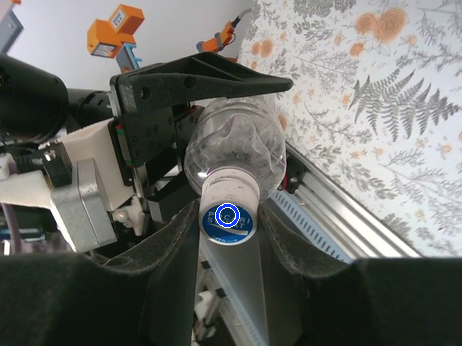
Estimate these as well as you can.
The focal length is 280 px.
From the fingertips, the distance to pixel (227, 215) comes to 0.02 m.
